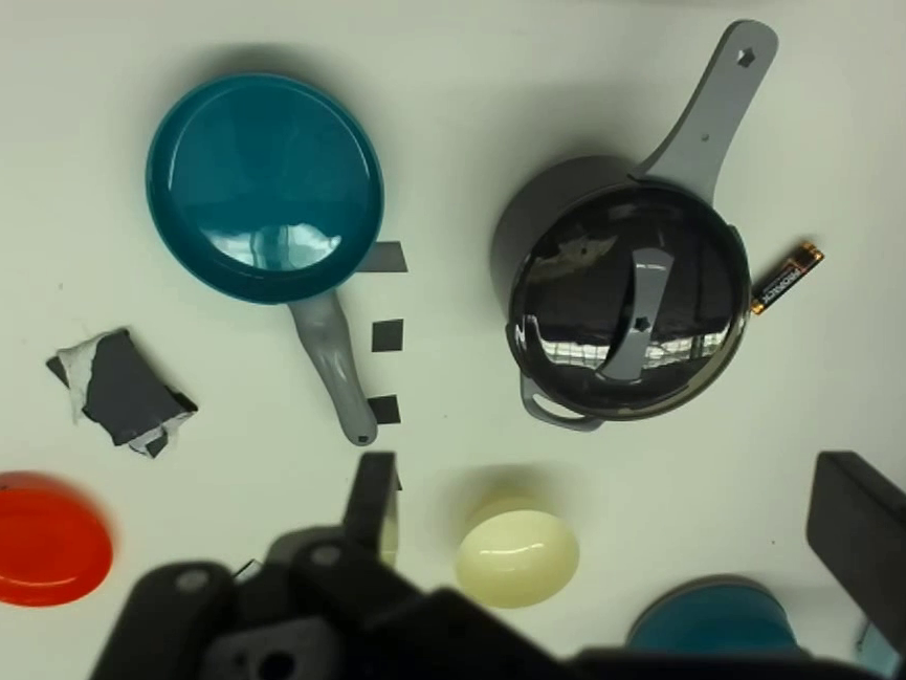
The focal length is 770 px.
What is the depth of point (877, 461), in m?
0.531
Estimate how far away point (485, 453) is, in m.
0.493
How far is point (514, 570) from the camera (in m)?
0.521
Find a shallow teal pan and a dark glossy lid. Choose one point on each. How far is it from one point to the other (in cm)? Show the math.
Shallow teal pan: pixel (264, 179), depth ~ 39.4 cm
Dark glossy lid: pixel (632, 289), depth ~ 34.5 cm
Gap in the image plane ~ 18.8 cm
Depth gap = 39.4 - 34.5 = 4.9 cm
Total distance = sqrt(gap in the image plane**2 + depth gap**2) = sqrt(18.8**2 + 4.9**2) = 19.4 cm
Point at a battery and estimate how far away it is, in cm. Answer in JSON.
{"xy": [804, 258], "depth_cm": 44.1}
